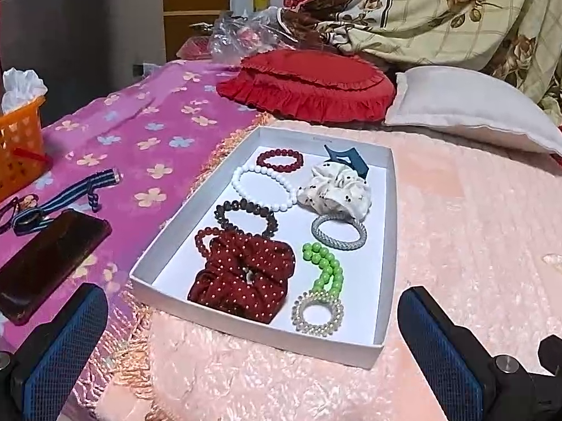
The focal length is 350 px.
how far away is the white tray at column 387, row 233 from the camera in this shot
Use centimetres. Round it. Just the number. 35
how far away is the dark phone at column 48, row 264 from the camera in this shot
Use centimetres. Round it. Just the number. 31
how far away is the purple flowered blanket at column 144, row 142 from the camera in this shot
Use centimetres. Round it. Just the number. 56
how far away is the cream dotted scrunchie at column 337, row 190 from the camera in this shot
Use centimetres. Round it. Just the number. 36
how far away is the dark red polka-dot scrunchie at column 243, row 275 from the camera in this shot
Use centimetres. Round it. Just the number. 29
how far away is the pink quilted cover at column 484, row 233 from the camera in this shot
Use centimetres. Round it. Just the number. 36
